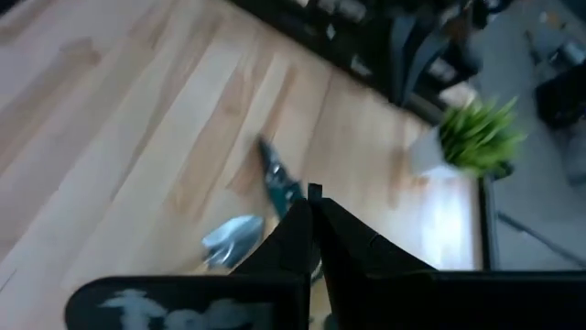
depth of the spot at (558,187): 2.462 metres
the spot at (515,214) distance from lens: 2.067 metres
depth at the spot at (558,231): 2.223 metres
estimated 3D distance, the spot at (558,231) to the spot at (515,214): 0.503 metres
the spot at (259,70) → the spot at (310,49) length: 0.110 metres
more distant: the spot at (339,237) or the spot at (259,70): the spot at (259,70)
depth at the spot at (224,148): 0.365 metres
